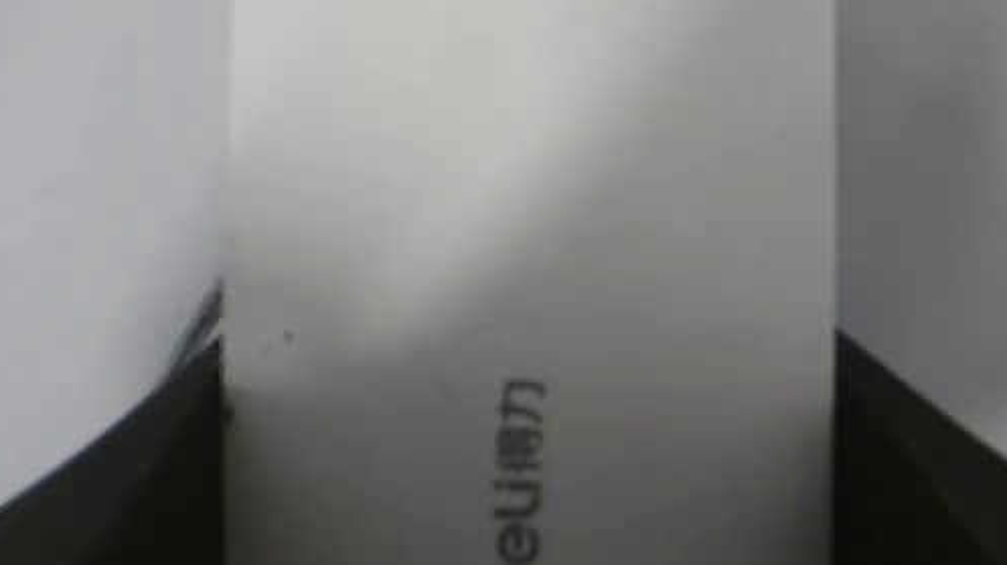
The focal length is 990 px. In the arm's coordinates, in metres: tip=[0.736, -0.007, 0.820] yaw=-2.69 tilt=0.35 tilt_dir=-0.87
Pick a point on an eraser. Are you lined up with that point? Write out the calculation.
Eraser: pixel (527, 244)
Where the gripper would land: (521, 392)
Gap right in the image ≈ 0.002 m
Gap up in the image ≈ 0.022 m
Image right, in the arm's axes = (cos(yaw), sin(yaw)) = (cos(-2.69), sin(-2.69)) = (-0.900, -0.436)
Image up, in the arm's axes = (-sin(yaw), cos(yaw)) = (0.436, -0.900)
Move = gap right × image right + gap up × image up = 0.002 × (-0.900, -0.436) + 0.022 × (0.436, -0.900) = (0.008, -0.021) m
New position = tip + move = (0.736, -0.007) + (0.008, -0.021) = (0.744, -0.028) m
Length of the move = √(0.008² + (-0.021)²) = 0.022 m
Lined up (within 0.02 m)? 0.022 ≥ 0.02, so no
